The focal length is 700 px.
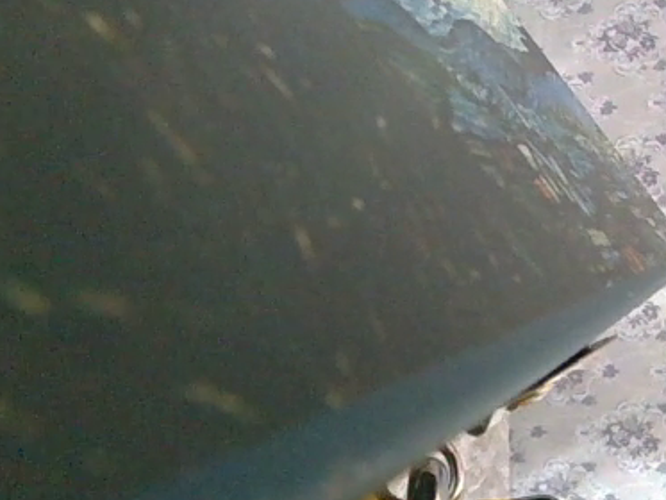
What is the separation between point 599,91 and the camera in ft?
1.898

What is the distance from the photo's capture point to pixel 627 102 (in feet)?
1.864

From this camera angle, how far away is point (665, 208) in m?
0.553

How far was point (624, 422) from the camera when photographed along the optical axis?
56.2 cm

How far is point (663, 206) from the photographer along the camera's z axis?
0.553m

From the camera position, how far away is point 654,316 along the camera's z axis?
1.817 ft

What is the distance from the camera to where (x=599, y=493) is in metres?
0.571

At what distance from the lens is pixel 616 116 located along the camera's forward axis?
0.572 metres

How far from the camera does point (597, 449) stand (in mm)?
572
